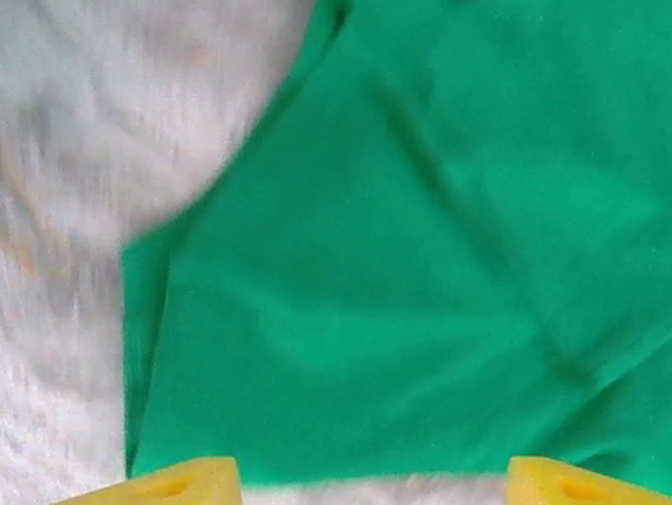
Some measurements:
Measured point to point, the surface at [477, 176] and the surface at [207, 176] are 3.7 in apart.
The surface at [207, 176] is at a depth of 8.6 in.
Measured from the camera, the surface at [430, 169] is 8.8 in away.
Straight-line distance, the surface at [481, 118] to the surface at [74, 304]: 5.9 in.
The surface at [481, 118] appears at a camera distance of 9.0 in.
The distance from the camera to the surface at [5, 81] is 8.2 in.
The surface at [266, 318] has a depth from the camera of 8.2 in.
From the viewpoint of this photo, the surface at [74, 304] is 8.2 in away.
